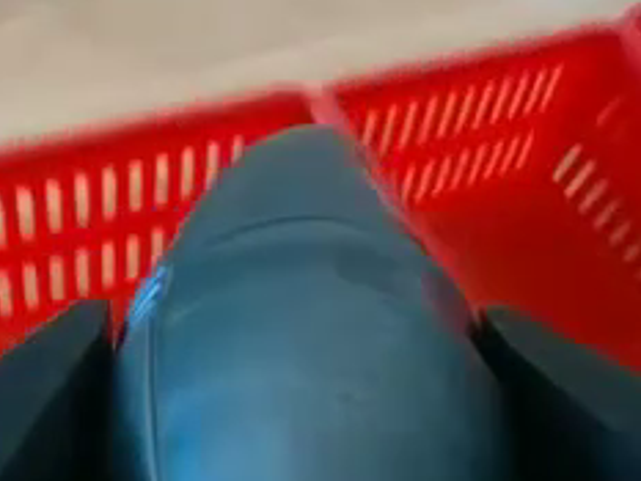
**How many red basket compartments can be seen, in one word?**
Two

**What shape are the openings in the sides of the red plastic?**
They are narrow, elongated slots.

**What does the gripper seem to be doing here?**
Reaching over red baskets

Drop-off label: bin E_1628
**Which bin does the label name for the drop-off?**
Bin E_1628

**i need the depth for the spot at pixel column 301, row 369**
Roughly 7.9 centimeters.

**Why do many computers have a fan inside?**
A fan moves air through the computer to keep its parts from overheating.

